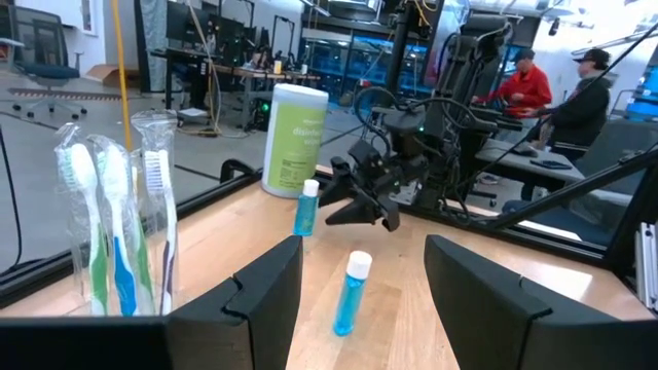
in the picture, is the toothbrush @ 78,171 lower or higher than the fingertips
higher
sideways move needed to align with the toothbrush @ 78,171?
left 17.8 centimetres
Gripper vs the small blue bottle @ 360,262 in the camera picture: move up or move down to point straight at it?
down
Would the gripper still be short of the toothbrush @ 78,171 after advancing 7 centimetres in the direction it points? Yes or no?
yes
